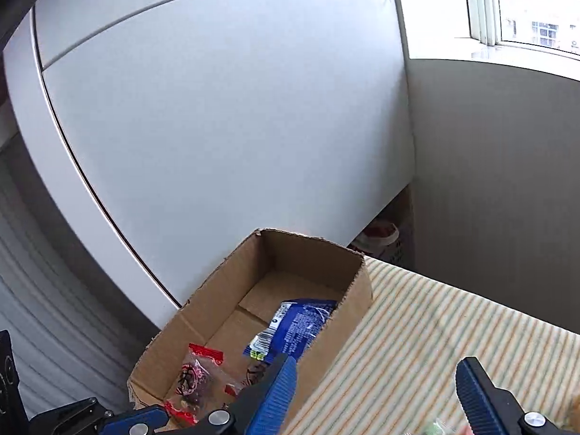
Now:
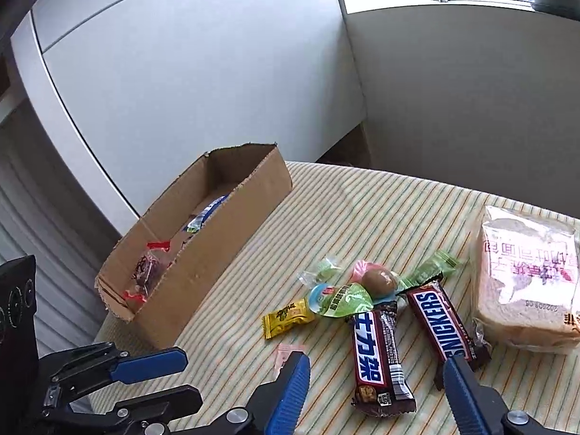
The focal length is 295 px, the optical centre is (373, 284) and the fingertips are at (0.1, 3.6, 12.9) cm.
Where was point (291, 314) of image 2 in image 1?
out of view
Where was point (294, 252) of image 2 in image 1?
[391, 400]
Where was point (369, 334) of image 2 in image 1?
out of view
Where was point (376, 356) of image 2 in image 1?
out of view
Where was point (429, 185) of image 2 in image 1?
[528, 324]
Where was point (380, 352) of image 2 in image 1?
out of view
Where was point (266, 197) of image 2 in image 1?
[350, 322]
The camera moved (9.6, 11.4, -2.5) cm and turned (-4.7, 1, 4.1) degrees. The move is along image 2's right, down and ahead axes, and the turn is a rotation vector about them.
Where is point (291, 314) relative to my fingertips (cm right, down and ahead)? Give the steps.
In image 1: out of view, so can't triangulate
Depth by eye ≈ 22.9 cm
Right of the camera ≈ -6.6 cm
Down from the camera ≈ 2.4 cm
Offset = (right, down, depth) − fingertips = (-6.6, 2.4, 22.9) − (0.1, 3.6, 12.9) = (-6.7, -1.2, 10.0) cm
Would the fingertips close on that exact spot? no
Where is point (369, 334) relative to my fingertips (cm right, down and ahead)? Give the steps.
In image 1: out of view, so can't triangulate
Depth by eye ≈ 19.8 cm
Right of the camera = (x − centre x) × depth / focal length = (369 − 373) × 19.8 / 295 = -0.3 cm
Down from the camera = (y − centre y) × depth / focal length = (334 − 284) × 19.8 / 295 = 3.4 cm
Offset = (right, down, depth) − fingertips = (-0.3, 3.4, 19.8) − (0.1, 3.6, 12.9) = (-0.4, -0.2, 6.9) cm
Would the fingertips close on that exact spot? no
